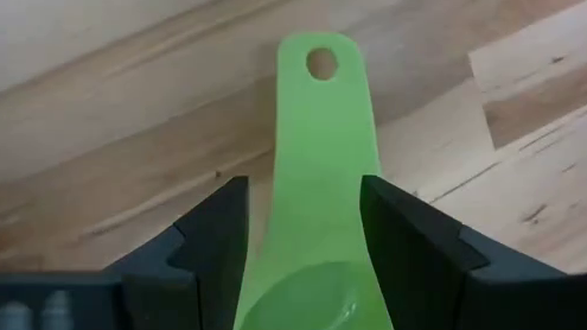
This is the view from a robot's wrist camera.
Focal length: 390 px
The green measuring cup sits 40 mm from the gripper's fingertips.
